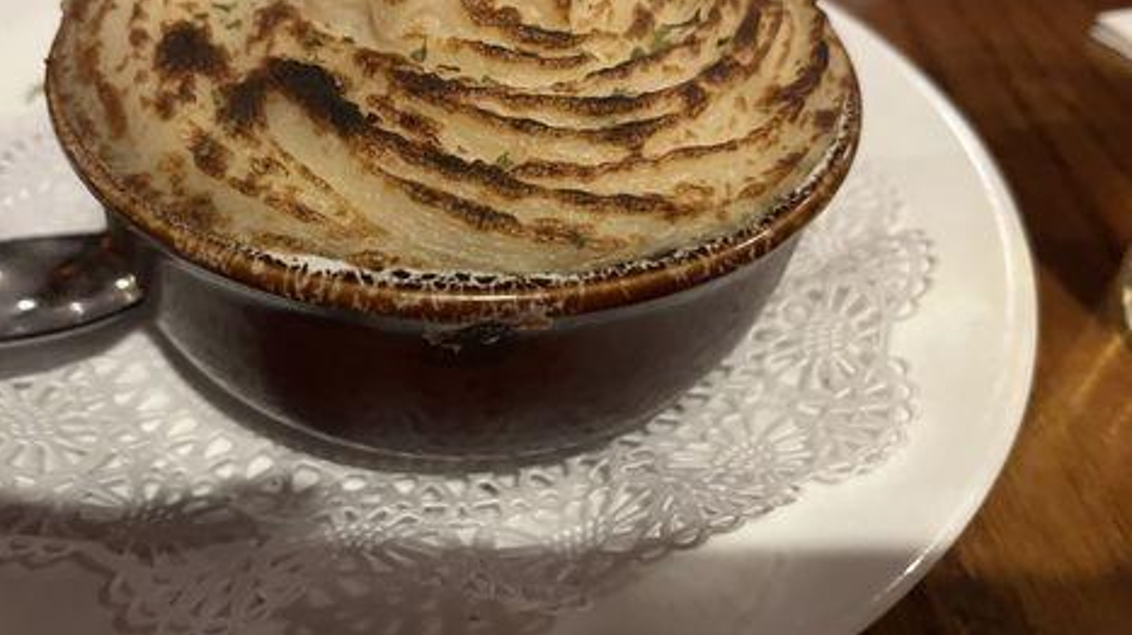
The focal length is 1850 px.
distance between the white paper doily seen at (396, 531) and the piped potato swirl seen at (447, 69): 0.083m
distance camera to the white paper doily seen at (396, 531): 0.330m
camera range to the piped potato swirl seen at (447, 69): 0.332m
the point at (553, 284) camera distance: 0.303m
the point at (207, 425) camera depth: 0.351m
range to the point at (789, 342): 0.372m
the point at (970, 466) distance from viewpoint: 0.335m
